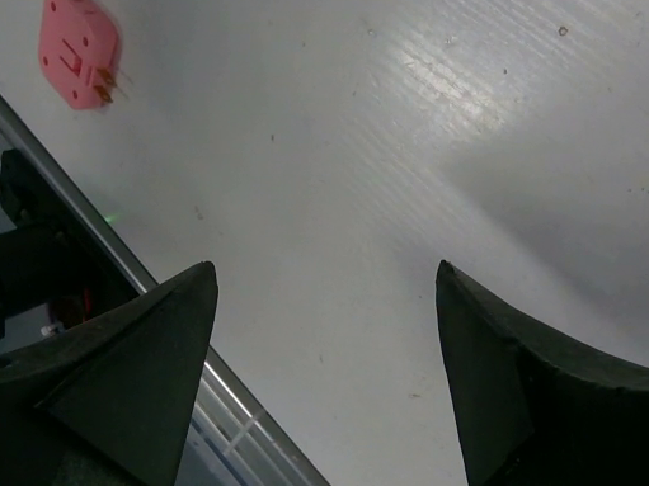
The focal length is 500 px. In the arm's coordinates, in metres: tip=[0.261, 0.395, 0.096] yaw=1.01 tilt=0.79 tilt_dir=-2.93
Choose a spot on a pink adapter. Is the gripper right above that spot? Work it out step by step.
Pink adapter: pixel (79, 46)
Spot straight below the gripper: (441, 203)
Gap right in the picture: about -0.233 m
Gap up in the picture: about 0.064 m
Picture right, in the arm's axes = (cos(yaw), sin(yaw)) = (cos(1.01), sin(1.01)) = (0.532, 0.847)
Picture up, in the arm's axes = (-sin(yaw), cos(yaw)) = (-0.847, 0.532)
Move = gap right * picture right + gap up * picture up = -0.233 * (0.532, 0.847) + 0.064 * (-0.847, 0.532) = (-0.178, -0.163) m
Target = tip + move = (0.261, 0.395) + (-0.178, -0.163) = (0.083, 0.232) m
Length of the move = sqrt((-0.178)^2 + (-0.163)^2) = 0.241 m
Lined up (within 0.02 m)? 0.241 >= 0.02, so no
